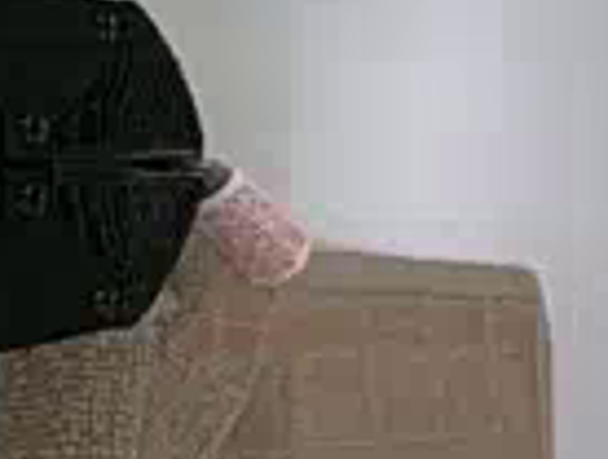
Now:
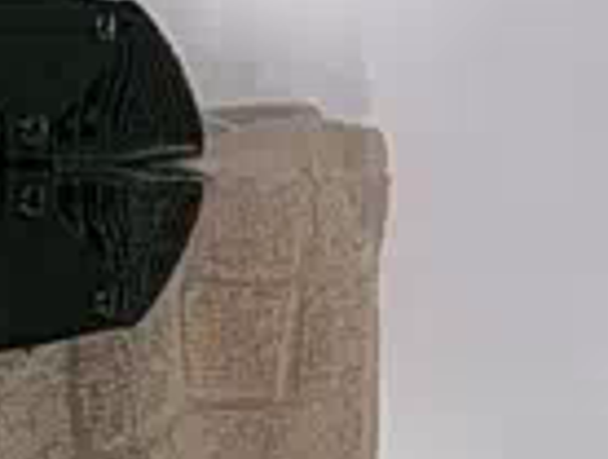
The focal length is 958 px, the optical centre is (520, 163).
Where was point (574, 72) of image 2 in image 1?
out of view
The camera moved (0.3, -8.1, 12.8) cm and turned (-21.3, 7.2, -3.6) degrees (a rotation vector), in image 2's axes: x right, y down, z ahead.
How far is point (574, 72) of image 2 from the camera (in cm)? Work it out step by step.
In image 1: out of view, so can't triangulate
Depth ≈ 36.0 cm
